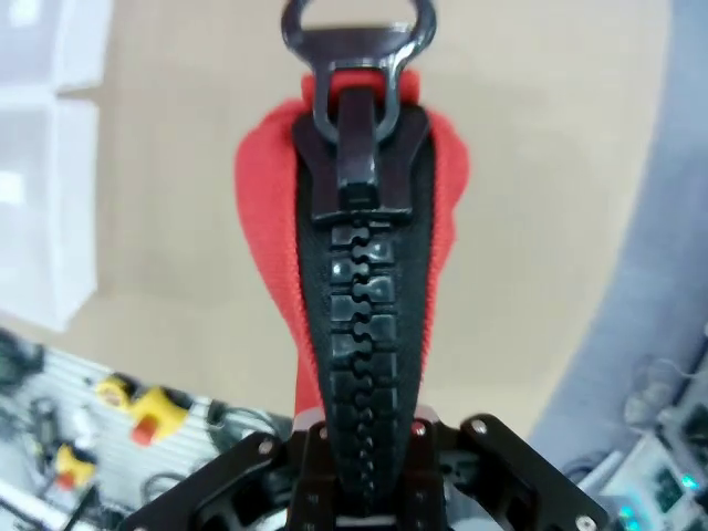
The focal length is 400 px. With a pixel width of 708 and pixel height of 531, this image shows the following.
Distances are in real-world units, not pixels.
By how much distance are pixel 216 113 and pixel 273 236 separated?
263 mm

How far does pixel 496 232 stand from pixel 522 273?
0.05 metres

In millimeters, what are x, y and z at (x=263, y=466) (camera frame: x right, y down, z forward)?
(-22, 48, 90)

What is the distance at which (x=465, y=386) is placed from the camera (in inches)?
15.31

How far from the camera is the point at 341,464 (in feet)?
0.27

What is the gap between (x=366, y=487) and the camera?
82 mm

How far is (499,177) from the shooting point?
30.9 cm

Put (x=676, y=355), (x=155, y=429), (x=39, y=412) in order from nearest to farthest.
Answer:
(x=155, y=429)
(x=39, y=412)
(x=676, y=355)

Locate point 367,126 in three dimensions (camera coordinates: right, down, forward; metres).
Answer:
(0.003, -0.029, 0.076)

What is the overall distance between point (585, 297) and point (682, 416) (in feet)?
6.27

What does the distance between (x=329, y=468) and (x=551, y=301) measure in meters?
0.33

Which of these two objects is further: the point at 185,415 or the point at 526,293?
the point at 185,415

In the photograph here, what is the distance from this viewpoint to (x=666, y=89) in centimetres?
99.9

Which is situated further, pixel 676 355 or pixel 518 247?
pixel 676 355

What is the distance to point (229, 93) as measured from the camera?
0.958ft

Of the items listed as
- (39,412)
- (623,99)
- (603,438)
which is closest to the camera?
(623,99)

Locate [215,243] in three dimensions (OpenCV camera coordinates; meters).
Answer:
(-0.123, -0.026, 0.341)

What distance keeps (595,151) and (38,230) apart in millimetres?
560

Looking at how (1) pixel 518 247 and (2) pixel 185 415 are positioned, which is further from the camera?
(2) pixel 185 415

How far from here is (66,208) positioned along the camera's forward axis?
278 mm

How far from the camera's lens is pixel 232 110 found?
297 millimetres

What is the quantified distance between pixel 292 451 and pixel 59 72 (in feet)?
1.03

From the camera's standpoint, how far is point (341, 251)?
76 millimetres
